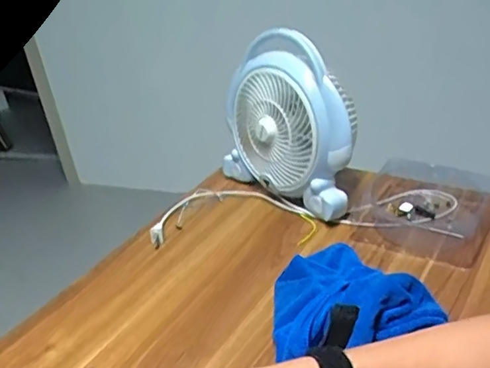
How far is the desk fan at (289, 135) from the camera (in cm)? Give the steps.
Edge pixels: (286, 27), (286, 198)
Real span ≈ 28.2 cm
Span in pixels = 198 - 27 = 171 px
Focal length ≈ 520 px
Distance from the camera = focal length · real span / span in pixels = 520 · 28.2 / 171 = 85.8 cm
